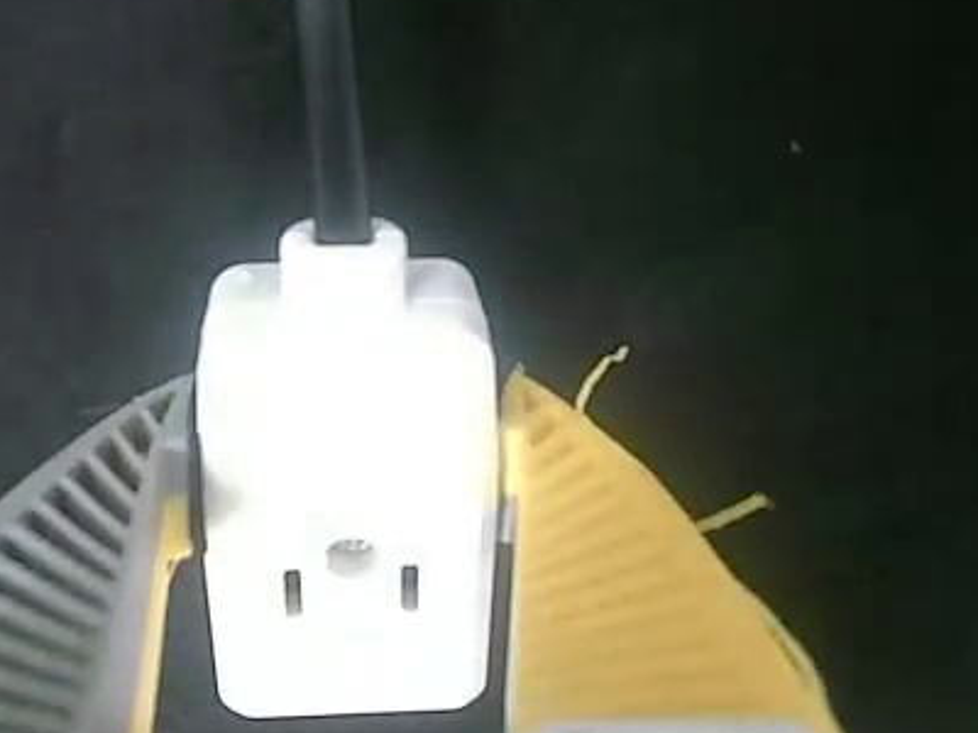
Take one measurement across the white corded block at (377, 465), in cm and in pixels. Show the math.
Physical size ≈ 3.0 cm
Opposite edges: (204, 474), (497, 460)
Size in pixels = √((497 − 204)² + (474 − 460)²) = 293 px
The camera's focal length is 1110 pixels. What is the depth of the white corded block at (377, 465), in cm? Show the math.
Depth = focal length × physical size / size in pixels = 1110 × 3.0 / 293 = 11.4 cm
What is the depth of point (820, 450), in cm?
15.5
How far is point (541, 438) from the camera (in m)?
0.118
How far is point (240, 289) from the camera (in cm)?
11.6
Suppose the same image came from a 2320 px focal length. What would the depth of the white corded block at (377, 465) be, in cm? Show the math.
Depth = focal length × physical size / size in pixels = 2320 × 3.0 / 293 = 23.8 cm
